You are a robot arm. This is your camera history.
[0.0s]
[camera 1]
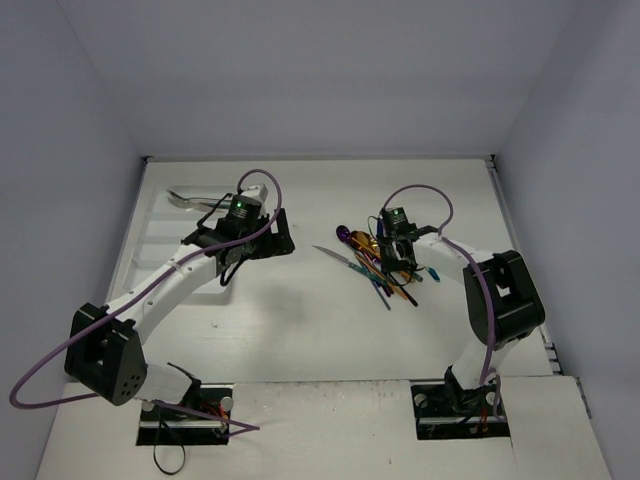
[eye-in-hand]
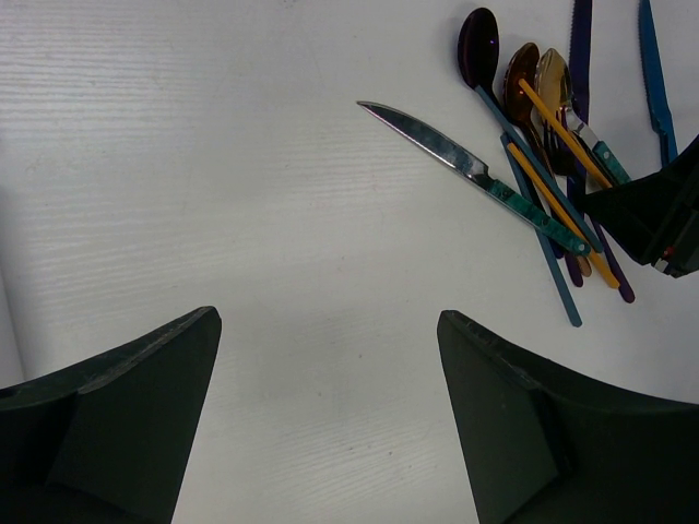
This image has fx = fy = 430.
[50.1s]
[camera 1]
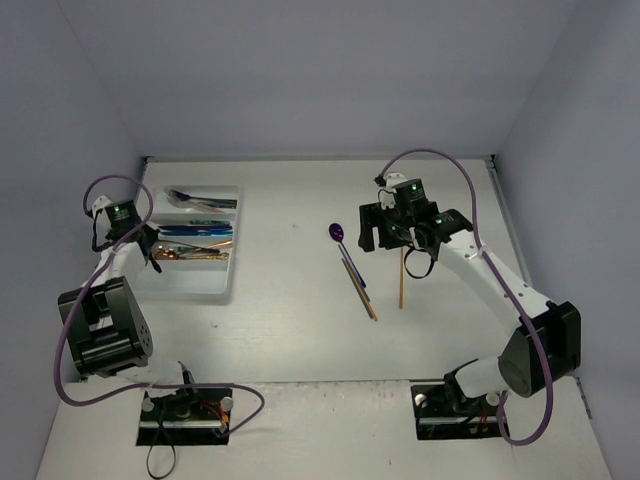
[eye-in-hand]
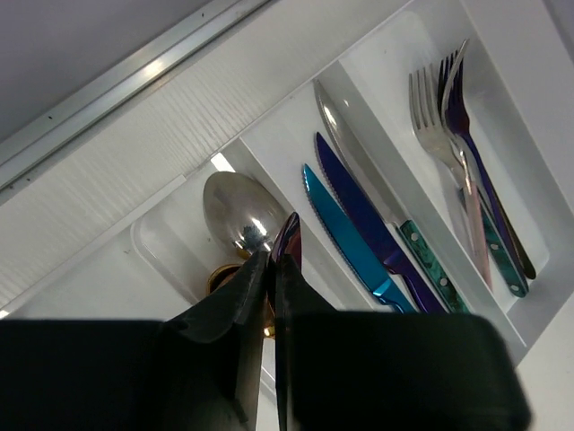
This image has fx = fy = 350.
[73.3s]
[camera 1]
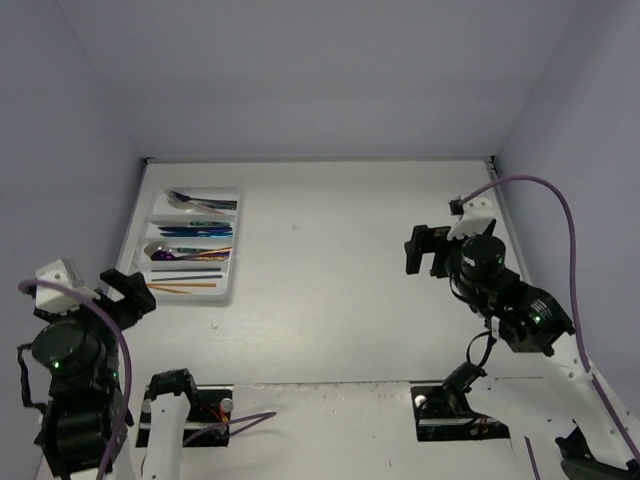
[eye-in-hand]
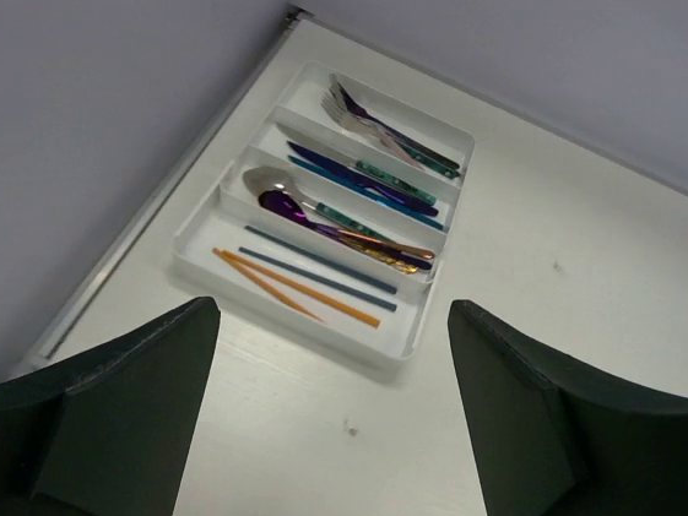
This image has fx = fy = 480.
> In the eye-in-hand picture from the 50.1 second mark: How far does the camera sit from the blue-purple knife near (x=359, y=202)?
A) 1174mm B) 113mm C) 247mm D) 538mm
C
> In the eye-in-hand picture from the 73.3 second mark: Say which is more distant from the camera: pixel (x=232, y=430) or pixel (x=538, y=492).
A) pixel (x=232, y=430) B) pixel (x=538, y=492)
A
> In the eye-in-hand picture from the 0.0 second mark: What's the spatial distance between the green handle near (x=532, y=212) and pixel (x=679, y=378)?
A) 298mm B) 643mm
A
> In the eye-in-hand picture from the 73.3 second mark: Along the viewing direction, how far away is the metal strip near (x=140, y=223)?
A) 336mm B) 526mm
B
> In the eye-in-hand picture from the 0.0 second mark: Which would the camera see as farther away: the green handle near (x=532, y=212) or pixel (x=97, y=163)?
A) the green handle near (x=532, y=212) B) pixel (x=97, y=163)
A
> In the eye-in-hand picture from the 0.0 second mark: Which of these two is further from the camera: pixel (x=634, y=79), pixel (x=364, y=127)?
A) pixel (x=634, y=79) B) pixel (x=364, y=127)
A
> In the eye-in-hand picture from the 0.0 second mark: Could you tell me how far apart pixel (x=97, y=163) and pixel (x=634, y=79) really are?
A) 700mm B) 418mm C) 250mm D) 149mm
B
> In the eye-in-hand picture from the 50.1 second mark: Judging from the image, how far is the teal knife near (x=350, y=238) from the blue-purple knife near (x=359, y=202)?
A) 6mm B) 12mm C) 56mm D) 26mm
D
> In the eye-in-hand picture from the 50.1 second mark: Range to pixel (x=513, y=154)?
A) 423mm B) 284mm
B
